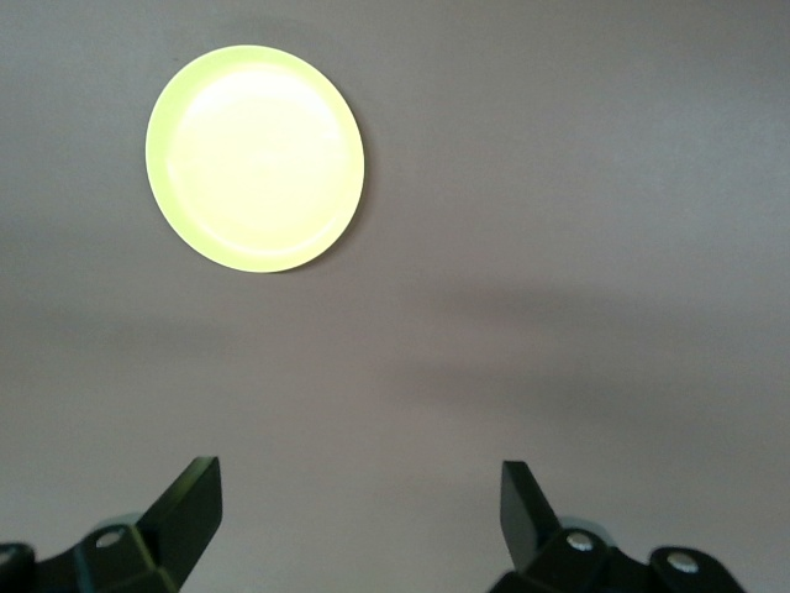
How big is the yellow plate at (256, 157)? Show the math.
True size ≈ 18.7 cm
Edges: (254, 46), (254, 271)
Size in pixels = 271 − 46 = 225 px
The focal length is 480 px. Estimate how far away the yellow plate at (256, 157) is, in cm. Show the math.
Distance from the camera = focal length × true size ÷ size in pixels = 480 × 18.7 ÷ 225 = 39.9 cm
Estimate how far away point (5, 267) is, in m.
0.45
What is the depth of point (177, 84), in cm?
39.3
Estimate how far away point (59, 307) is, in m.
0.45
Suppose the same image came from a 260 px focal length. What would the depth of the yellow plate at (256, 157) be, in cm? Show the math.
Distance from the camera = focal length × true size ÷ size in pixels = 260 × 18.7 ÷ 225 = 21.6 cm
